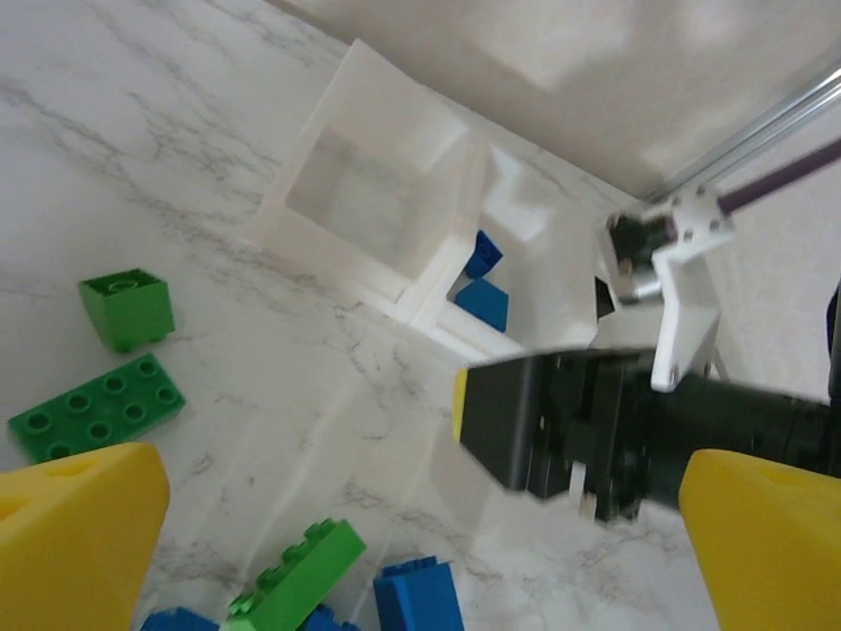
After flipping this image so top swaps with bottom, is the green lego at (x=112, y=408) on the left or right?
left
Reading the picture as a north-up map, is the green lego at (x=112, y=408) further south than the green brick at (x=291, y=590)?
no
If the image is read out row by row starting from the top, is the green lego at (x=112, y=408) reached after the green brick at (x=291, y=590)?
no
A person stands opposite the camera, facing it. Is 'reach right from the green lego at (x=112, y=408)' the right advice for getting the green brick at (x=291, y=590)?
no
